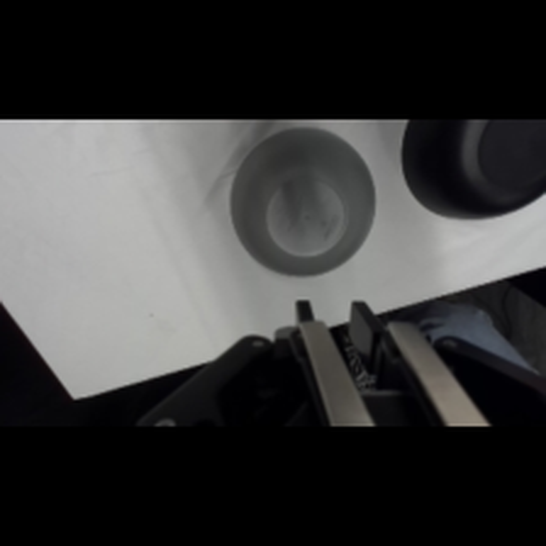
distance from camera to the black bowl seen at (478,166) (mm) = 292
the grey bowl seen at (303,198) depth (mm) = 302
depth reading for the spot at (337,242) (mm) = 320
the grey bowl seen at (303,198) ↔ the spot at (47,137) distance (mm) = 298
the spot at (184,249) camera distance (mm) = 385
